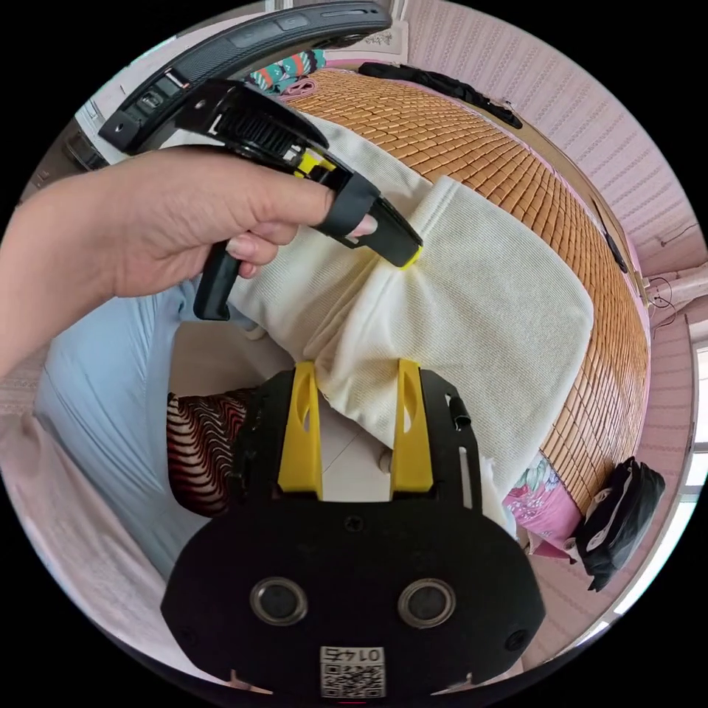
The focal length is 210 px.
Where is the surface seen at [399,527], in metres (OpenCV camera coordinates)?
(0.012, 0.043, 0.042)

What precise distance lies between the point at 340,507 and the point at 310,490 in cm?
1.6

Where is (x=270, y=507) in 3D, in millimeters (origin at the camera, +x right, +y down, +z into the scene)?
(-23, 41, 46)

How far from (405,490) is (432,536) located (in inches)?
0.76

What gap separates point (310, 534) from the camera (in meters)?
0.041

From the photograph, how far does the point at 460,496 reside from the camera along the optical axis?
5.3cm

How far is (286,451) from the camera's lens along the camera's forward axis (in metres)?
0.069

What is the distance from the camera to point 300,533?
0.134 ft

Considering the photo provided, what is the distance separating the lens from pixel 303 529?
0.138 feet

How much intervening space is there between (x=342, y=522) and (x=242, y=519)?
28 millimetres

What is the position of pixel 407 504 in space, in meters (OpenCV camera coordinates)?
(0.015, 0.040, 0.048)

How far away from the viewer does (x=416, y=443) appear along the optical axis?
0.072 m

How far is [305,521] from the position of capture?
44 millimetres

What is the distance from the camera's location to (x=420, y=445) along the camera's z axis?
0.232 ft

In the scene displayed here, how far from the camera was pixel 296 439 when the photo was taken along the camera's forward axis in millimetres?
74
